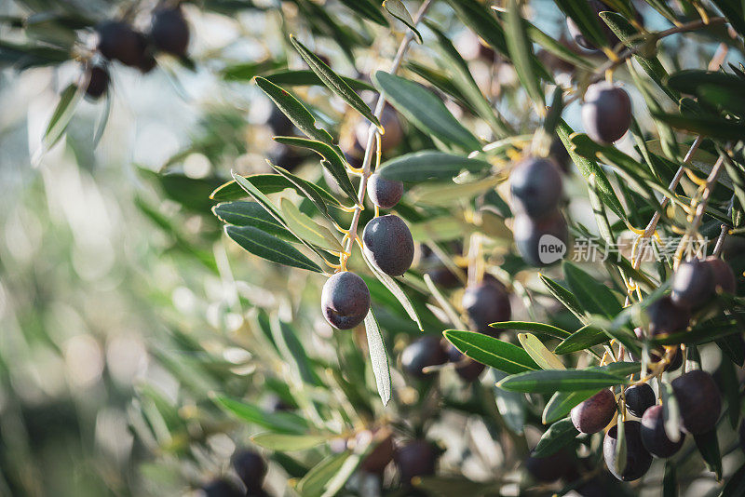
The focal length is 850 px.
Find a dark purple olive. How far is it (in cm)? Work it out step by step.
Position in the image: (697, 401)
Endpoints: (692, 371), (703, 432)
Size in the image = √((703 − 692)² + (432 − 371)²) = 62 px
Physical size ≈ 2.2 cm
Distance = focal length × physical size ÷ size in the image = 850 × 2.2 ÷ 62 = 30.2 cm
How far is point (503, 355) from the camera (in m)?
0.328
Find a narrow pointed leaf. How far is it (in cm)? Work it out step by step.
Position in the image: (560, 381)
Endpoints: (498, 384), (625, 379)
Size in the image = √((625 − 498)² + (384 − 379)²) = 127 px
Physical size ≈ 4.3 cm
Distance = focal length × physical size ÷ size in the image = 850 × 4.3 ÷ 127 = 28.8 cm
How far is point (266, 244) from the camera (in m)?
0.331
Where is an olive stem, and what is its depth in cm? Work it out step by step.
Position in the image: (699, 208)
Endpoints: (673, 268), (723, 154)
Size in the image = √((723 − 673)² + (268 − 154)²) = 124 px
Physical size ≈ 4.2 cm
Distance = focal length × physical size ÷ size in the image = 850 × 4.2 ÷ 124 = 28.8 cm
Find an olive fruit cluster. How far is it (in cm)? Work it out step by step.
Position in the image: (537, 210)
Endpoints: (534, 157), (542, 265)
Size in the image = √((542 − 534)² + (265 − 157)²) = 108 px
Physical size ≈ 3.4 cm
Distance = focal length × physical size ÷ size in the image = 850 × 3.4 ÷ 108 = 26.8 cm
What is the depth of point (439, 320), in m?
0.425
